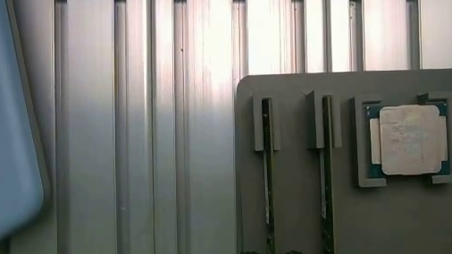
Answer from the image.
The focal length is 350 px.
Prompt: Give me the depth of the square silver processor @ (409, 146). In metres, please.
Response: That's 0.218 m.

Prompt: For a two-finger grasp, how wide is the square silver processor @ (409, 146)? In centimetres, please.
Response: About 4.8 cm, judging by the image.

